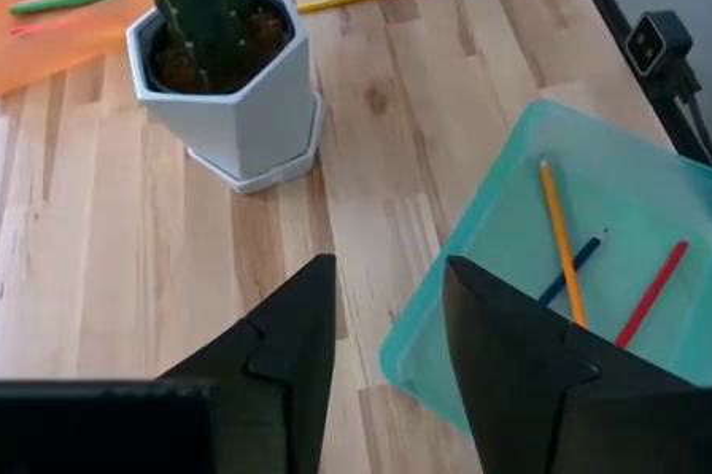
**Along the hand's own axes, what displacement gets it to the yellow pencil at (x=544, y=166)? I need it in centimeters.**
right 16.2 centimeters, down 8.1 centimeters, forward 34.8 centimeters

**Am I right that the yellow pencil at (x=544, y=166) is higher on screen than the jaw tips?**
yes

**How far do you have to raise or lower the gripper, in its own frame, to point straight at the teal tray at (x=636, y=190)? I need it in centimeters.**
down 9.1 centimeters

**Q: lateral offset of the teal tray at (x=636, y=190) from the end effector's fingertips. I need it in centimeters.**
right 23.1 centimeters

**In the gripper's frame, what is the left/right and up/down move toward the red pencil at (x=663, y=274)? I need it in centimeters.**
right 23.7 centimeters, down 14.5 centimeters

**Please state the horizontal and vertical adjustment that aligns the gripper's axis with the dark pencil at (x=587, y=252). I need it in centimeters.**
right 18.2 centimeters, down 13.4 centimeters

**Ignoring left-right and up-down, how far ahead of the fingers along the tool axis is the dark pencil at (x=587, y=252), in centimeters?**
28.3 centimeters

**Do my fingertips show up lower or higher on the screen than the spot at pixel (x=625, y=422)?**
higher

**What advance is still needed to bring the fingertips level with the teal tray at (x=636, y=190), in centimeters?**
31.4 centimeters

